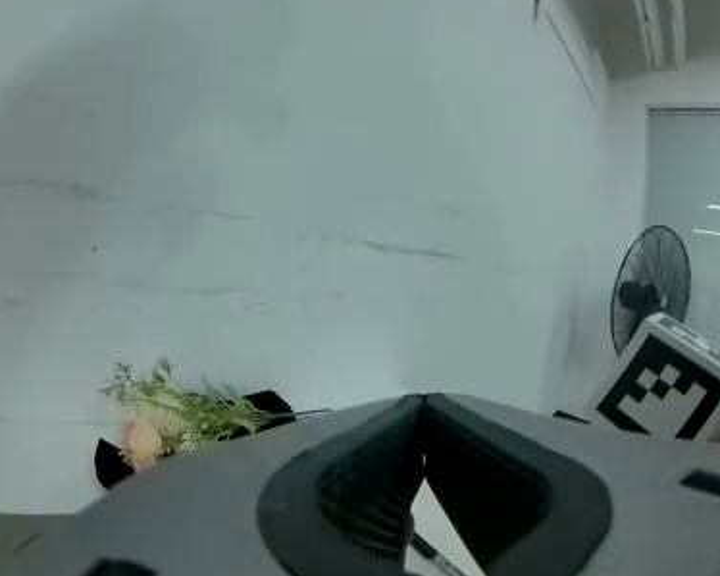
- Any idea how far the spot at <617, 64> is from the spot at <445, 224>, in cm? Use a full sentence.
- The actual distance between the spot at <617, 64> and the spot at <445, 224> is close to 251.3 centimetres.
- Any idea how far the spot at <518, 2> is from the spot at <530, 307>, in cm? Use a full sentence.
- The actual distance between the spot at <518, 2> and the spot at <530, 307> is close to 120.4 centimetres.
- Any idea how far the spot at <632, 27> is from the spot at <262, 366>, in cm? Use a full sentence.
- The actual distance between the spot at <632, 27> and the spot at <262, 366> is close to 332.2 centimetres.
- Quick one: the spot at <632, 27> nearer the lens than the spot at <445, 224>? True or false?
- false
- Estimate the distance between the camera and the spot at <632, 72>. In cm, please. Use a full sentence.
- Seen from the camera, the spot at <632, 72> lies at a depth of 125.9 centimetres.
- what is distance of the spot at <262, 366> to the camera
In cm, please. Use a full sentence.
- The picture puts the spot at <262, 366> at a depth of 48.7 centimetres.
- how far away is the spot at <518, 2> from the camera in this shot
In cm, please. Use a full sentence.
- Relative to the camera, the spot at <518, 2> sits at a depth of 64.3 centimetres.
